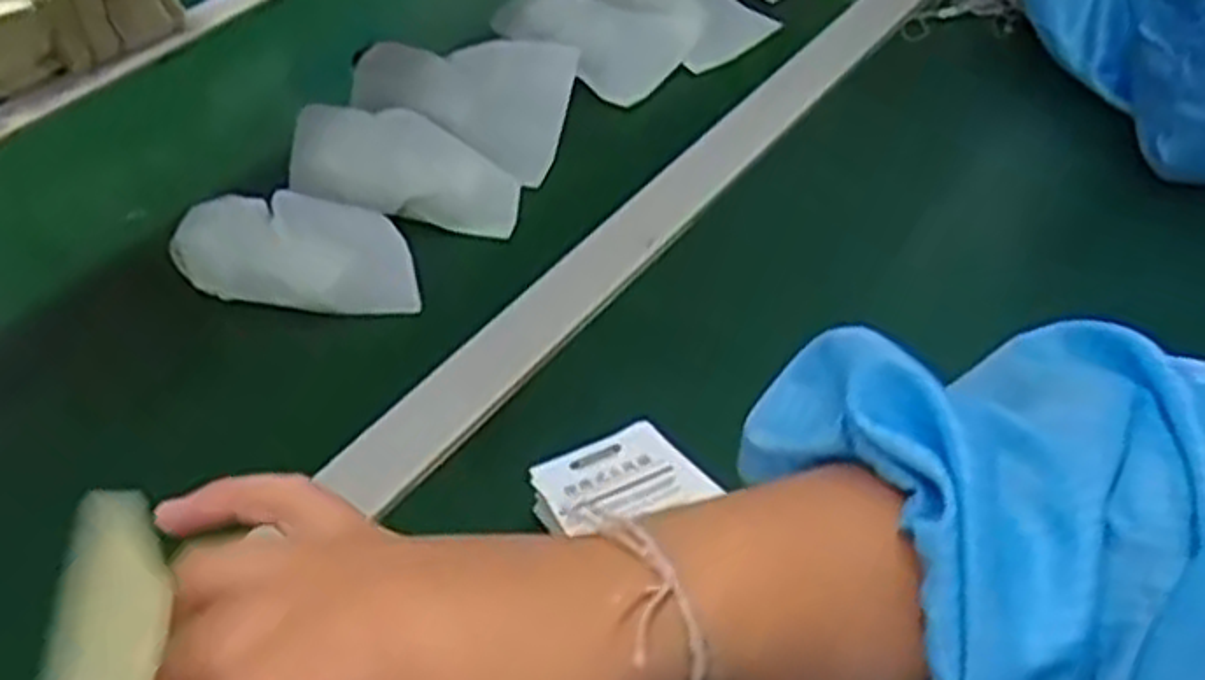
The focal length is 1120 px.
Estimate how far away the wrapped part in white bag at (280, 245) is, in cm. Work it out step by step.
Edge pixels: (170, 240), (416, 274)
Real span: about 13.7 cm
Span in the image = sqrt((416 - 170)^2 + (274 - 240)^2) = 248 px
Depth = focal length * real span / span in the image = 1120 * 13.7 / 248 = 61.9 cm
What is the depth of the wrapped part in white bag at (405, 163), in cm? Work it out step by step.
Edge pixels: (293, 135), (520, 195)
Real span: about 13.9 cm
Span in the image = sqrt((520 - 293)^2 + (195 - 135)^2) = 235 px
Depth = focal length * real span / span in the image = 1120 * 13.9 / 235 = 66.2 cm
